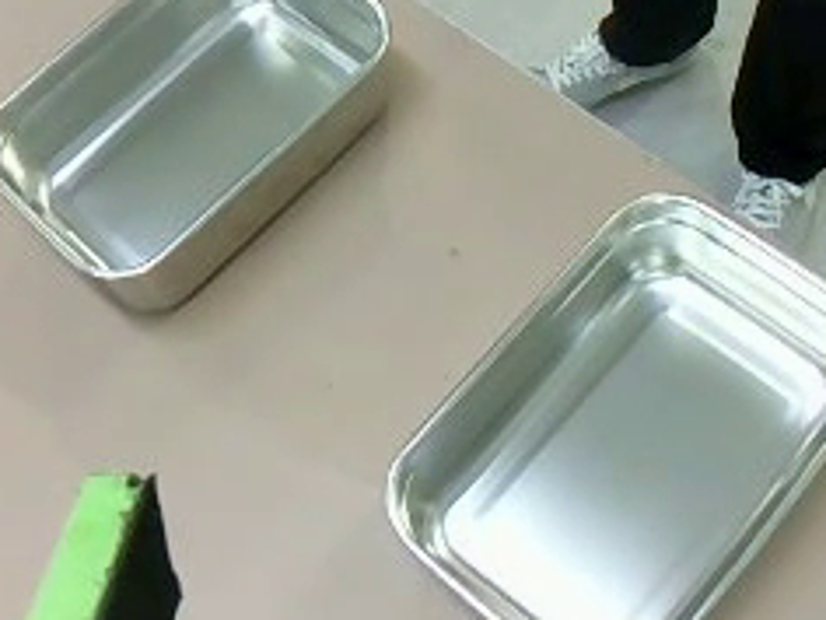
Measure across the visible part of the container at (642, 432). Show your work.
True size: about 18.4 cm
Opposite edges: (487, 614), (783, 259)
Size in pixels = sqrt((783 - 487)^2 + (614 - 259)^2) = 462 px
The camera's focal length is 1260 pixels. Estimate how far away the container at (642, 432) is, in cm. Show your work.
Depth = focal length * true size / size in pixels = 1260 * 18.4 / 462 = 50.2 cm
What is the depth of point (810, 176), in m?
1.52
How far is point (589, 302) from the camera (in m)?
0.52
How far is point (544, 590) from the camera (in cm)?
48.5
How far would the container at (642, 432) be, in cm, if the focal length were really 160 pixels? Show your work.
Depth = focal length * true size / size in pixels = 160 * 18.4 / 462 = 6.4 cm
